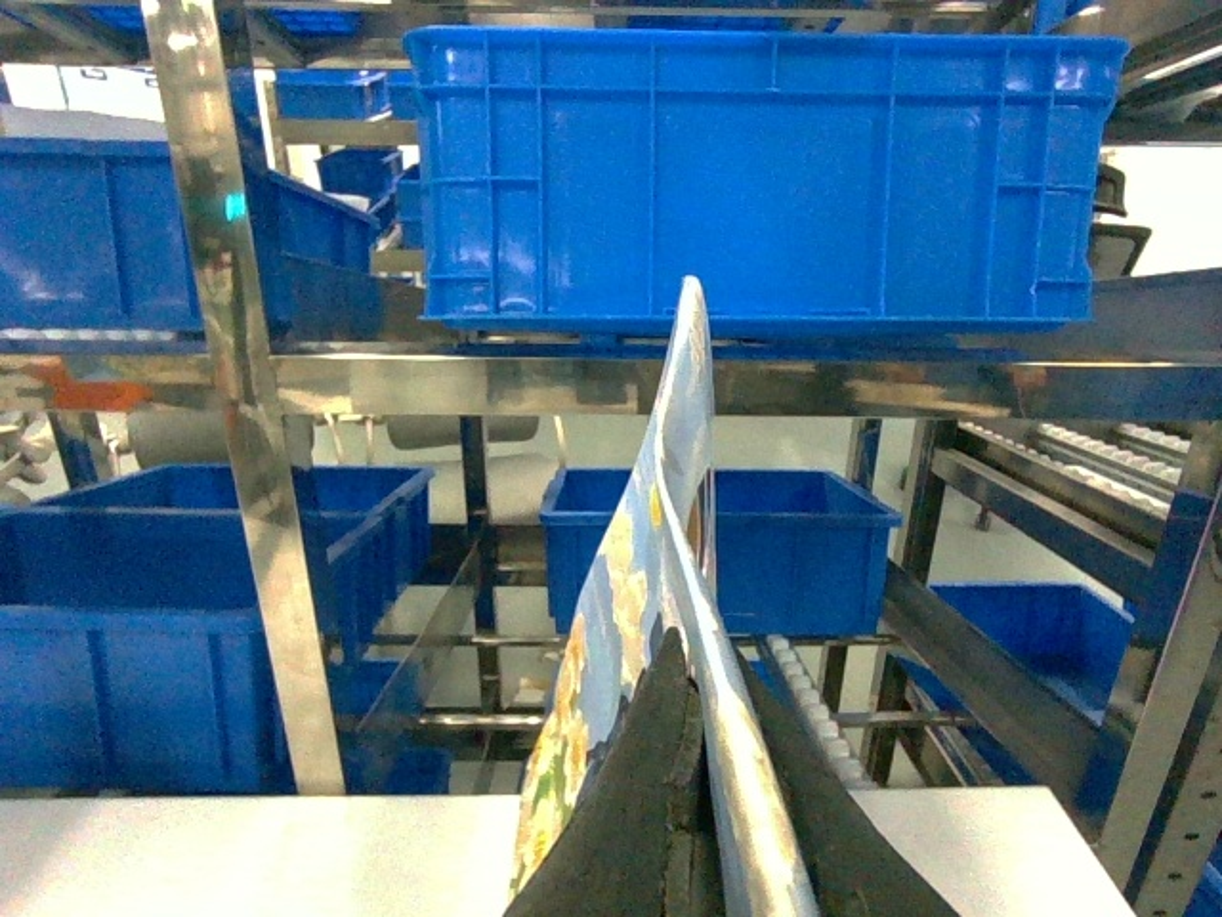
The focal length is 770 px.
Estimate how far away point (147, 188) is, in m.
0.704
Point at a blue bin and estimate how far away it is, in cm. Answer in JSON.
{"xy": [846, 182], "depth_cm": 43.9}
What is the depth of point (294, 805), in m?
0.575
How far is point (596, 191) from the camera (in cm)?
44.0
